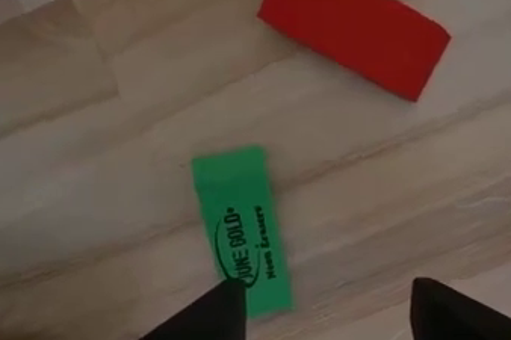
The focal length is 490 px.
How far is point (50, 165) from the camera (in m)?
0.133
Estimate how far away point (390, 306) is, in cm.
15.9
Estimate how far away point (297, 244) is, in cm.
14.8
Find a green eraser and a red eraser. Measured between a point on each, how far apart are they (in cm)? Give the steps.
Green eraser: pixel (232, 180), depth ~ 13.6 cm
Red eraser: pixel (333, 11), depth ~ 12.3 cm
Difference in the image plane ~ 5.0 cm
Depth difference = 13.6 - 12.3 = 1.3 cm
Total distance = sqrt(difference in the image plane**2 + depth difference**2) = sqrt(5.0**2 + 1.3**2) = 5.2 cm
